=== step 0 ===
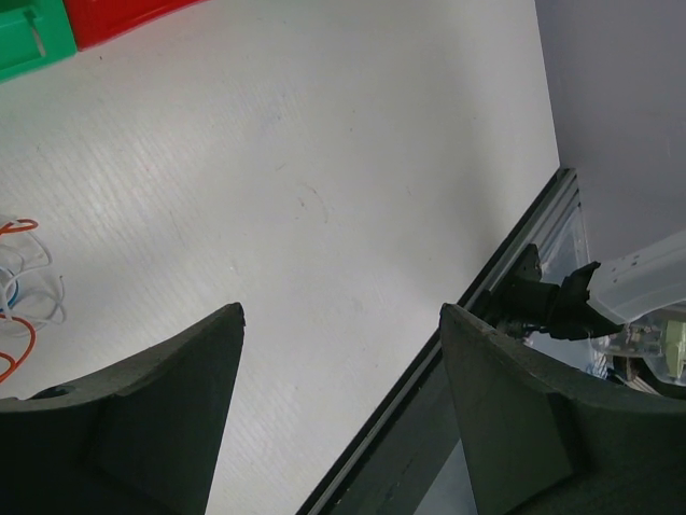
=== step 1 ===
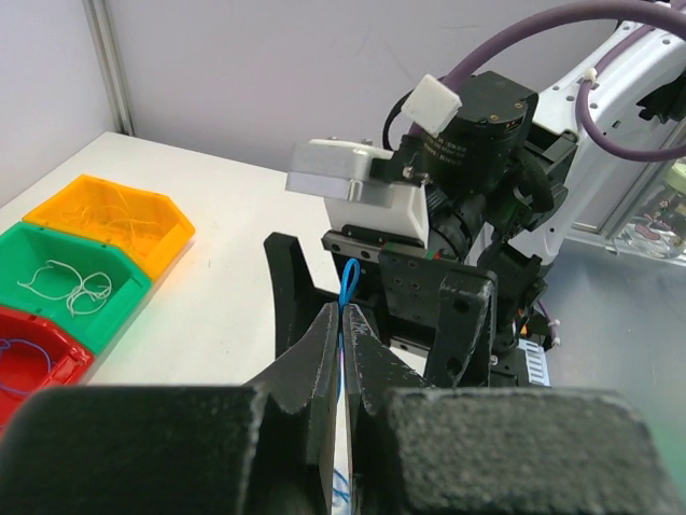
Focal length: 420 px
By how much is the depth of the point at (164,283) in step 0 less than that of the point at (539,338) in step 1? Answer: 33.8 cm
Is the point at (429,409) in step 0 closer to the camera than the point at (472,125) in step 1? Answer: No
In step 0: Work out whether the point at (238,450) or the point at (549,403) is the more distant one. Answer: The point at (238,450)
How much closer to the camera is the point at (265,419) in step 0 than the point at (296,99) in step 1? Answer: 44.8 cm
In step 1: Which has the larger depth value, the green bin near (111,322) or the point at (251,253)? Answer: The point at (251,253)
